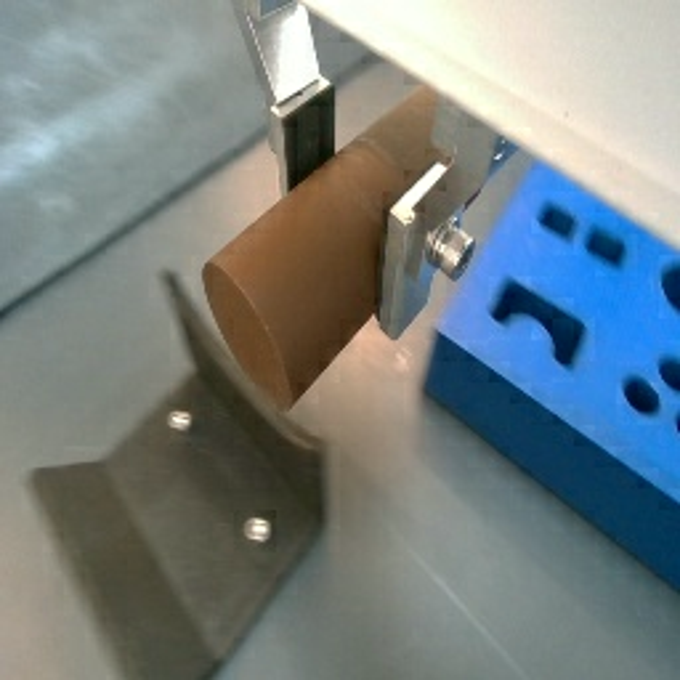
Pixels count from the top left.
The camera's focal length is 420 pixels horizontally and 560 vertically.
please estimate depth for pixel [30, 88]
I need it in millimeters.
326 mm
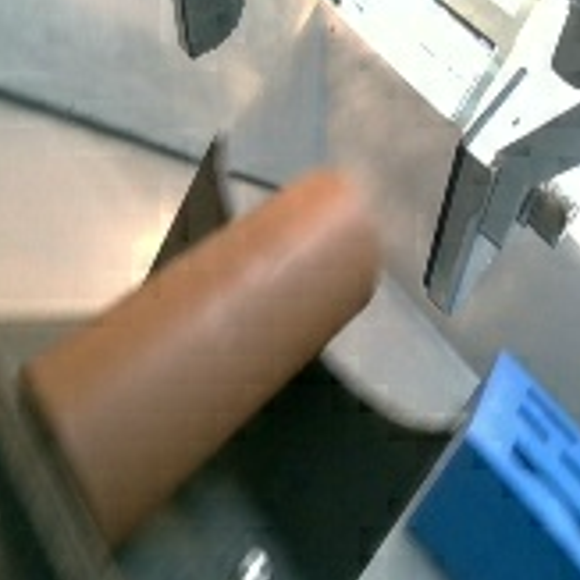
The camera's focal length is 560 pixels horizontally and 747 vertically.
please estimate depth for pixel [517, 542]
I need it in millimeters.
259 mm
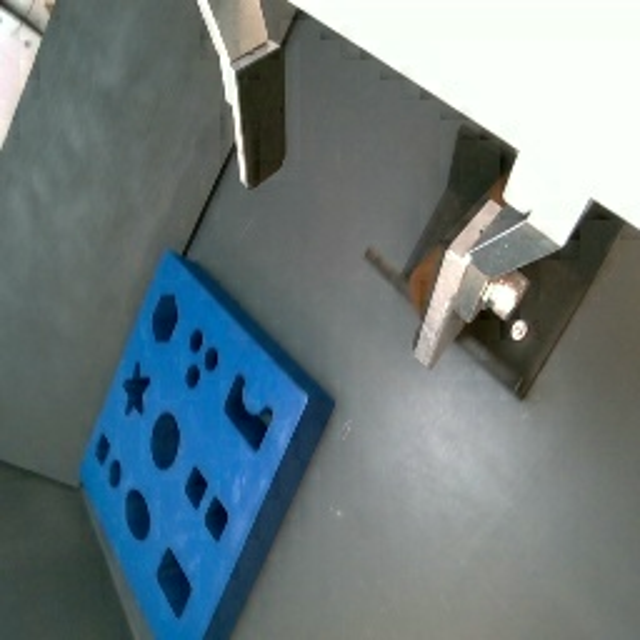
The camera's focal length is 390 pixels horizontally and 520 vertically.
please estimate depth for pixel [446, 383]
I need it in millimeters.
314 mm
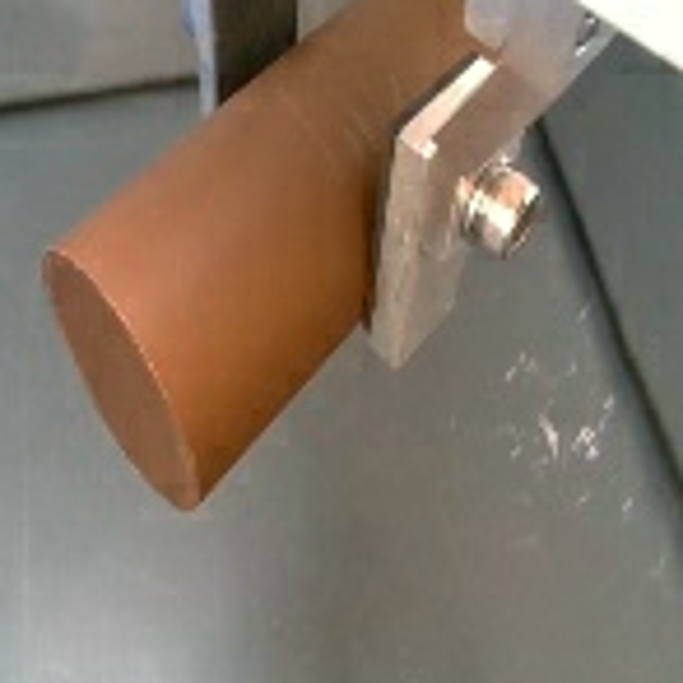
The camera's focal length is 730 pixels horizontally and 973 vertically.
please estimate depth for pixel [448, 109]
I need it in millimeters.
117 mm
